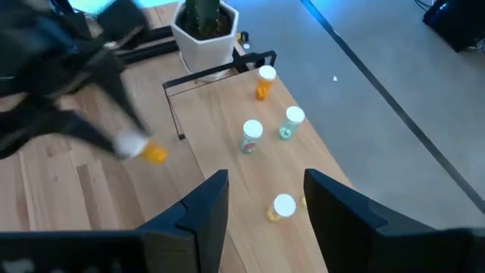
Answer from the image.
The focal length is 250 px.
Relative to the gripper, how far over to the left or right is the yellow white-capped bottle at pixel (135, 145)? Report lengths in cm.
Left by 12.3 cm
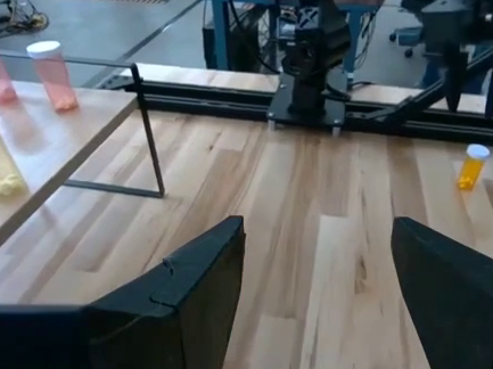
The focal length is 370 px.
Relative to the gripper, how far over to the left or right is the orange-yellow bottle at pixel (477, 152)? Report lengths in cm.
Right by 22.8 cm
